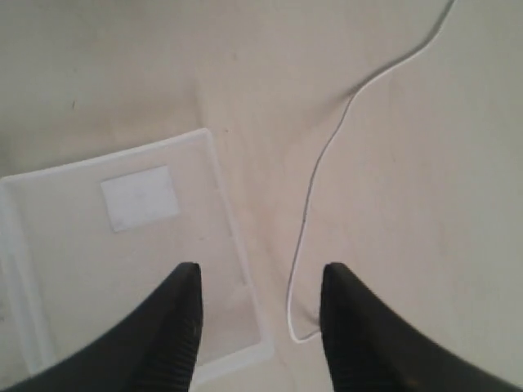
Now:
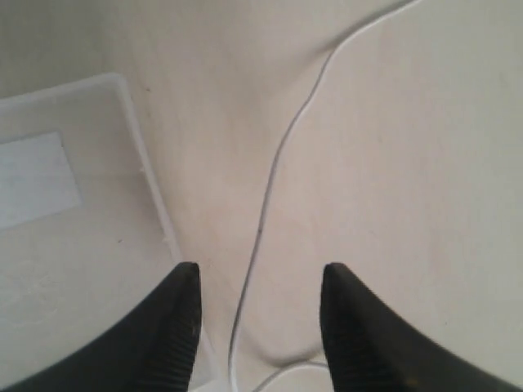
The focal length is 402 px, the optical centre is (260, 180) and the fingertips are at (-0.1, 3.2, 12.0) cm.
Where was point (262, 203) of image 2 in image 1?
[304, 206]
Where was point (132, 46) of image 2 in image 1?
[215, 103]
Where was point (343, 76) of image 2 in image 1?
[362, 113]
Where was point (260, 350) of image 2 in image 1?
[306, 311]
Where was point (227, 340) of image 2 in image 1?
[283, 301]
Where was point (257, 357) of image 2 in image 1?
[304, 316]
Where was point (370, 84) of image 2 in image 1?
[383, 118]
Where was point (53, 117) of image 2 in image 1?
[164, 156]
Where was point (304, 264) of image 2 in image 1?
[337, 250]
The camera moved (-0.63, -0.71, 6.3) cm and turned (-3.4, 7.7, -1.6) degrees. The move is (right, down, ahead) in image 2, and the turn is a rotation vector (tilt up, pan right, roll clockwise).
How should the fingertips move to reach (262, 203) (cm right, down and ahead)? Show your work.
Match in image 1: (304, 206)
Lens distortion: small
Corrected for the turn = (304, 206) rotated by (3.4, -7.7, 1.6) degrees = (249, 182)
Disparity in y = 182 − 203 = -21 px
Pixels from centre = 182 − 180 = 2 px
Depth = (focal length × move down − pixels from centre × move ahead) ÷ disparity = (402 × (-0.71) − 2 × 6.3) ÷ (-21) = (-285.42 − 12.6) ÷ (-21) = -298.02 ÷ (-21) = 14.2 cm
Right of the camera = (x − centre x) × depth ÷ focal length = (262 − 260) × 14.2 ÷ 402 = 0.1 cm
Down from the camera = (y − centre y) × depth ÷ focal length = (203 − 180) × 14.2 ÷ 402 = 0.8 cm
Offset = (right, down, depth) − fingertips = (0.1, 0.8, 14.2) − (-0.1, 3.2, 12.0) = (0.2, -2.4, 2.2) cm
Between the fingers? no
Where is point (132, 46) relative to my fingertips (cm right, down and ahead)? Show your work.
Match in image 1: (215, 103)
Lens distortion: small
Corrected for the turn = (215, 103) rotated by (3.4, -7.7, 1.6) degrees = (161, 74)
Disparity in x = 161 − 132 = 29 px
Pixels from centre = 161 − 260 = -99 px
Depth = (focal length × move right − pixels from centre × move ahead) ÷ disparity = (402 × (-0.63) − (-99) × 6.3) ÷ 29 = (-253.26 − (-623.7)) ÷ 29 = 370.44 ÷ 29 = 12.8 cm
Right of the camera = (x − centre x) × depth ÷ focal length = (132 − 260) × 12.8 ÷ 402 = -4.1 cm
Down from the camera = (y − centre y) × depth ÷ focal length = (46 − 180) × 12.8 ÷ 402 = -4.3 cm
Offset = (right, down, depth) − fingertips = (-4.1, -4.3, 12.8) − (-0.1, 3.2, 12.0) = (-4.0, -7.5, 0.8) cm
Between the fingers? no
